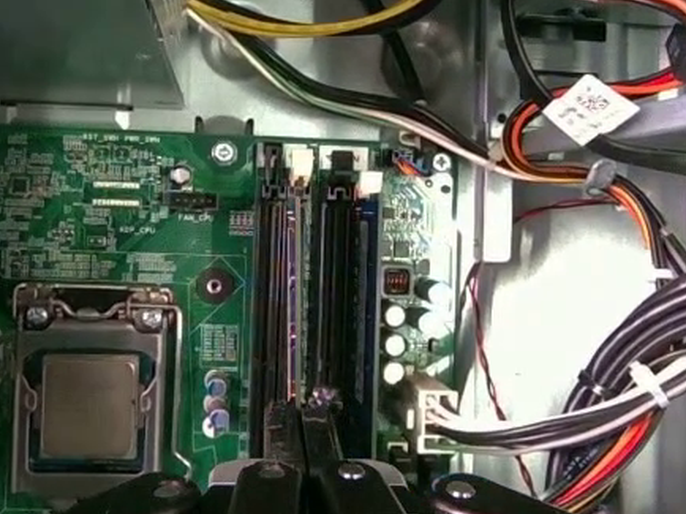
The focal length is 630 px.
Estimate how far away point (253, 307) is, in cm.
20.4
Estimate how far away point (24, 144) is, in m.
0.203
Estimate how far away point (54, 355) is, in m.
0.196
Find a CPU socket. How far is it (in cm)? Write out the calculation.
Position in the image: (89, 404)
Edges: (16, 403), (163, 407)
Size in pixels = √((163 − 16)² + (407 − 403)²) = 147 px
Actual size ≈ 4.6 cm
Distance = focal length × actual size ÷ size in pixels = 630 × 4.6 ÷ 147 = 19.7 cm
